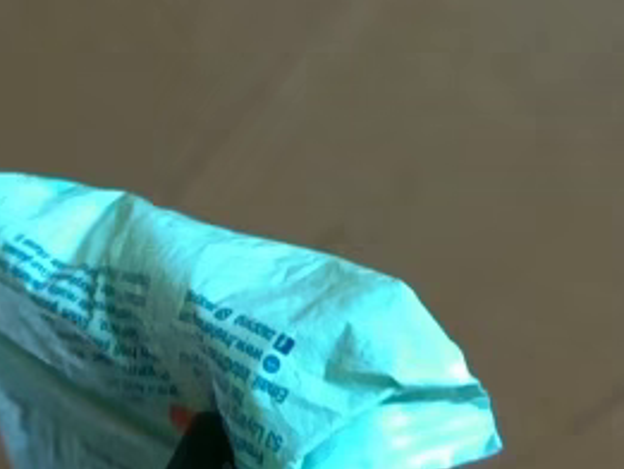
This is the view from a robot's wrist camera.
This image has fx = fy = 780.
In camera coordinates, pixel (x=96, y=99) has a depth of 0.227 m.
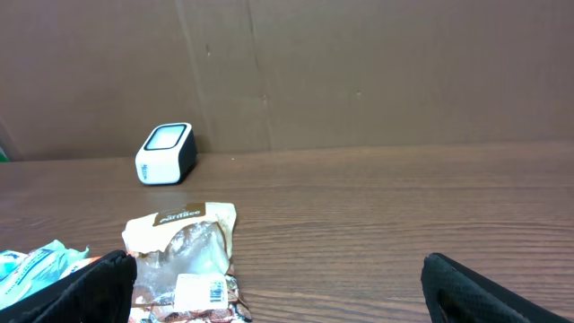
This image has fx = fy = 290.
In camera coordinates, pixel (x=306, y=226) has a depth of 0.401 m.
